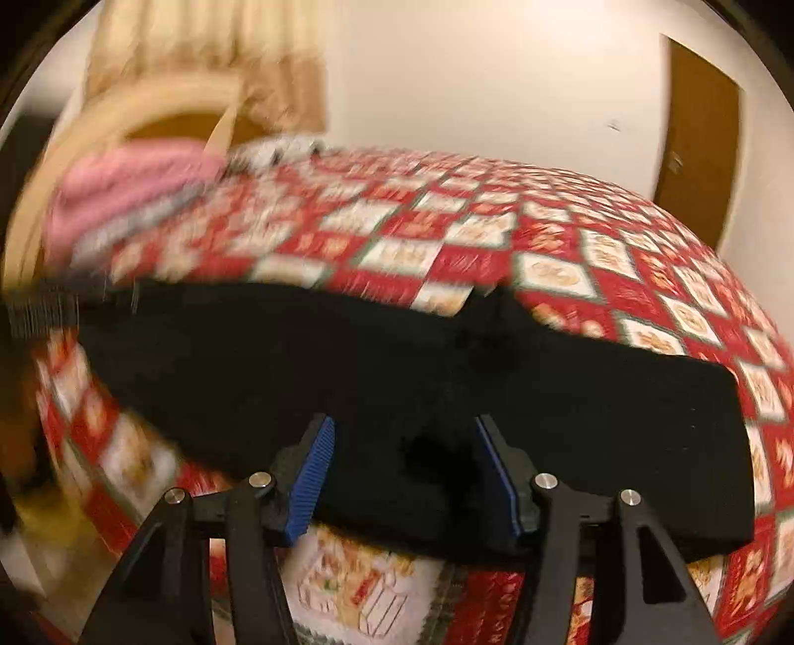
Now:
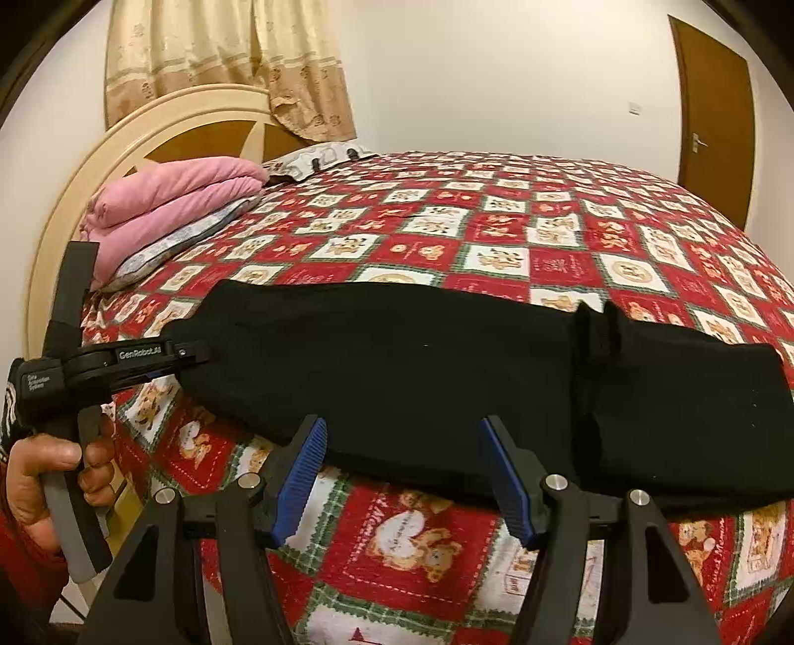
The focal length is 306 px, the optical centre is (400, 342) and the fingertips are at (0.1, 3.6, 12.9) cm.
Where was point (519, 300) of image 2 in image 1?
[403, 295]
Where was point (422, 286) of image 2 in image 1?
[308, 278]
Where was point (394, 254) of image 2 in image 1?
[298, 246]
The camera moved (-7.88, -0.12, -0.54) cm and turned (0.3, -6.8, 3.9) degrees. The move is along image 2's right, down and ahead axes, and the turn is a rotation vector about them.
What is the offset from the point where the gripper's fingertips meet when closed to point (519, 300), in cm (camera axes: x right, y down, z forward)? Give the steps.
Same point in image 1: (403, 295)
Lens distortion: too large to triangulate
Depth by eye ≈ 26.7 cm
Right of the camera ≈ 11.1 cm
Down from the camera ≈ -3.9 cm
Offset = (right, down, depth) - fingertips = (11.1, -3.9, 26.7) - (0.1, 3.6, 12.9) = (11.0, -7.5, 13.8) cm
Would the fingertips close on that exact spot? no
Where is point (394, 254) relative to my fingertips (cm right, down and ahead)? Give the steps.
Same point in image 1: (298, 246)
Lens distortion: too large to triangulate
Depth by eye ≈ 35.1 cm
Right of the camera ≈ -0.7 cm
Down from the camera ≈ -10.3 cm
Offset = (right, down, depth) - fingertips = (-0.7, -10.3, 35.1) - (0.1, 3.6, 12.9) = (-0.8, -13.9, 22.2) cm
Would the fingertips close on that exact spot? no
